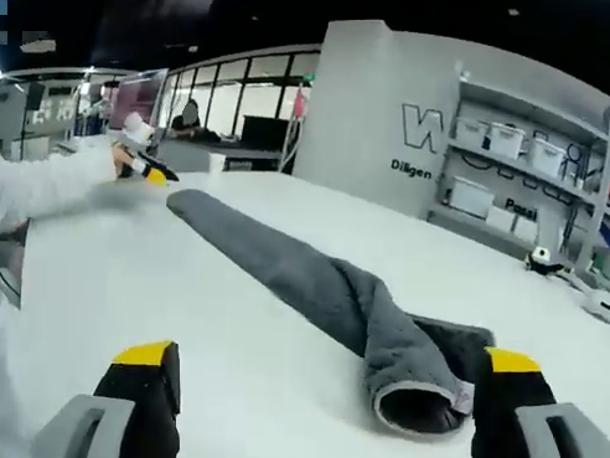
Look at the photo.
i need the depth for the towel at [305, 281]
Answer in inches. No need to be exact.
~14 inches.
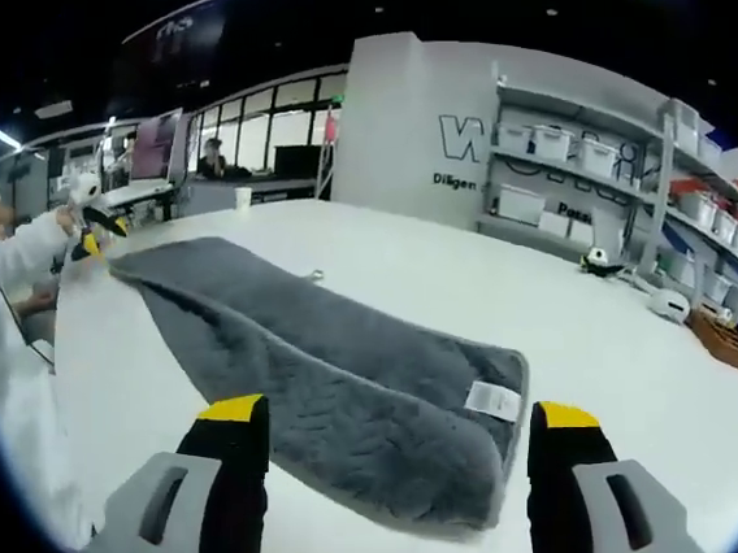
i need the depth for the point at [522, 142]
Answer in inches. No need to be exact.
~68 inches.
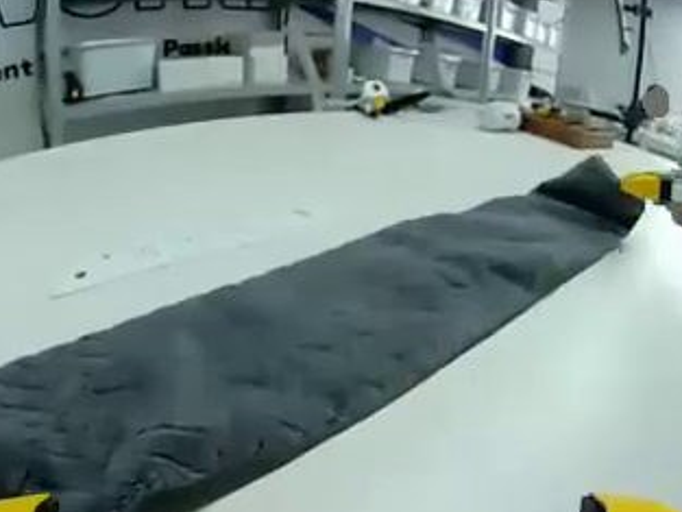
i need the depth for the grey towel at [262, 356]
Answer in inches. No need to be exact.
~9 inches.
